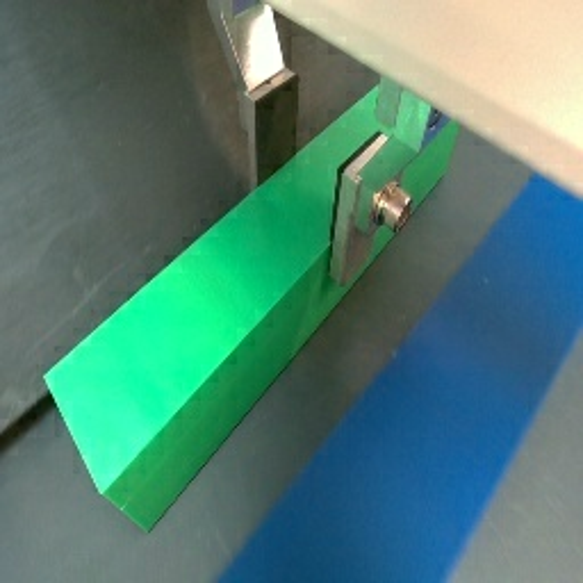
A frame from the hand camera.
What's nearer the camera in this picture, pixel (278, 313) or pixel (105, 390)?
pixel (105, 390)

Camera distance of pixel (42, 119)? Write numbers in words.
thirteen centimetres

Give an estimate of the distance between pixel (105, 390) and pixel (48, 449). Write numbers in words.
four centimetres

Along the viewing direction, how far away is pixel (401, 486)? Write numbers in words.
nine centimetres

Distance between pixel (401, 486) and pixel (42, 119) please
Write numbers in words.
fifteen centimetres

